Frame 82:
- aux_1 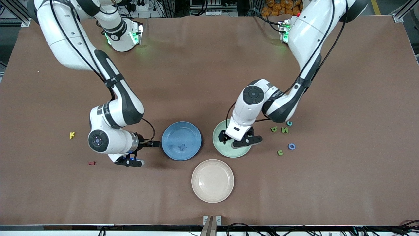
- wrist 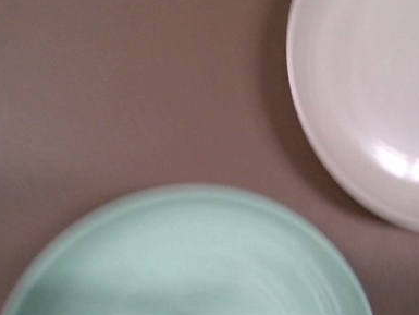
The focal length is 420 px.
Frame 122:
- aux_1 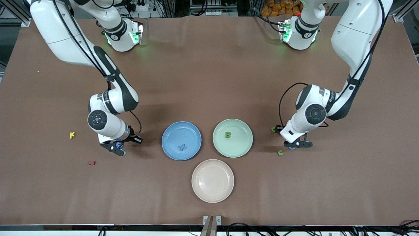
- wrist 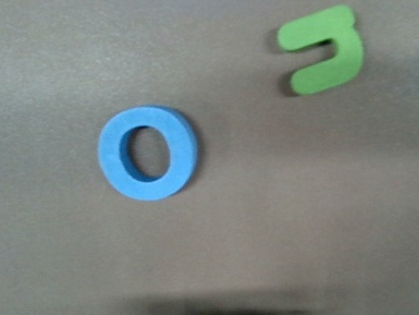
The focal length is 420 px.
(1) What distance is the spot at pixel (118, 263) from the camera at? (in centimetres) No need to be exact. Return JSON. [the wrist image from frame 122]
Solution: {"answer_cm": 16}
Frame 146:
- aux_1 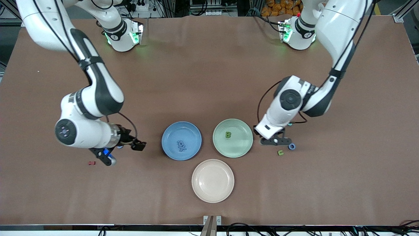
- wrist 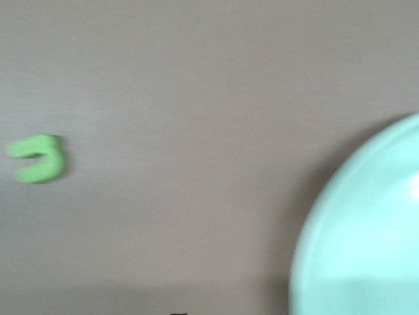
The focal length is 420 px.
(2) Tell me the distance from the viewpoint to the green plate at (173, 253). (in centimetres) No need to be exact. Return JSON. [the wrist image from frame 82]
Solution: {"answer_cm": 22}
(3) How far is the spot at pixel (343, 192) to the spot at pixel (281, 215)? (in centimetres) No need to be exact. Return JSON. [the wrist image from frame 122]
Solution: {"answer_cm": 2}
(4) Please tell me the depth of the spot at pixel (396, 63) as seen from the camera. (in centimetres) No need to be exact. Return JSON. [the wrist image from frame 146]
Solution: {"answer_cm": 22}
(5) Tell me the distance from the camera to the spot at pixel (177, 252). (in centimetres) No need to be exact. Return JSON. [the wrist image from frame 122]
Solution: {"answer_cm": 16}
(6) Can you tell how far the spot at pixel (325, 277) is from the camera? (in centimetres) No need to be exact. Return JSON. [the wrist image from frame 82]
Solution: {"answer_cm": 22}
